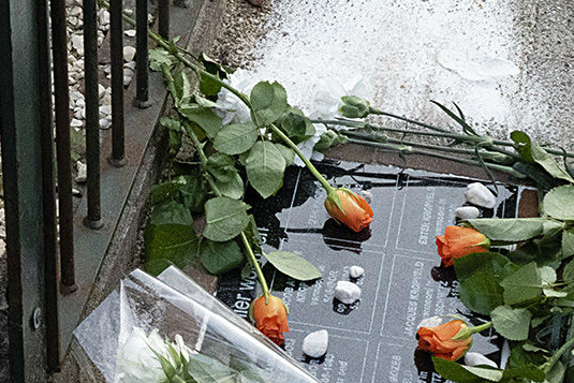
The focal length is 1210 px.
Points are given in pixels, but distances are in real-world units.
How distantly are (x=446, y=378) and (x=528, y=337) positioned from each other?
23 cm

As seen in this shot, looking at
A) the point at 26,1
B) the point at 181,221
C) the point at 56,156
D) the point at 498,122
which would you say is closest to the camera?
the point at 26,1

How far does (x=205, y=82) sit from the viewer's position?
98.6 inches

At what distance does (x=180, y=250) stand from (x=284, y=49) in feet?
2.94

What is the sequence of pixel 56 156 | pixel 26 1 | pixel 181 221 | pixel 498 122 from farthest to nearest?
pixel 498 122, pixel 181 221, pixel 56 156, pixel 26 1

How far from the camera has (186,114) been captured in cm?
250

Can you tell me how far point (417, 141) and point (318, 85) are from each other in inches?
10.4

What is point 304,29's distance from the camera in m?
3.17

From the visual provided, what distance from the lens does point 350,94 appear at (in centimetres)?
282

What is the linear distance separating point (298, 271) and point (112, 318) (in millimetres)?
421

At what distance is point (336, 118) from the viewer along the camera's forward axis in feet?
9.01

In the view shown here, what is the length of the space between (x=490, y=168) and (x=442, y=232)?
0.82 ft

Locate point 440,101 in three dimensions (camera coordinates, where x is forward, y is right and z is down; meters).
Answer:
(2.97, 0.37, -0.22)

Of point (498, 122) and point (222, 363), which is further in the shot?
point (498, 122)

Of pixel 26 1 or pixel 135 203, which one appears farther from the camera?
pixel 135 203

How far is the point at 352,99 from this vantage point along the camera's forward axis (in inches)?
108

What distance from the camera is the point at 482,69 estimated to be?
3093mm

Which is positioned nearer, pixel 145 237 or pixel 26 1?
pixel 26 1

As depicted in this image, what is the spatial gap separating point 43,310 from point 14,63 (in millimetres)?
452

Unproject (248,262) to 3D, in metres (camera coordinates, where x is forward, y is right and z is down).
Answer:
(2.38, -0.08, 0.14)

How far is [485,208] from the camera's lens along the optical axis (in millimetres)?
2603

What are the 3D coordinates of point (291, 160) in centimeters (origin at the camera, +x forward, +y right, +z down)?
(249, 1, -6)

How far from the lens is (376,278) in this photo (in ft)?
7.93
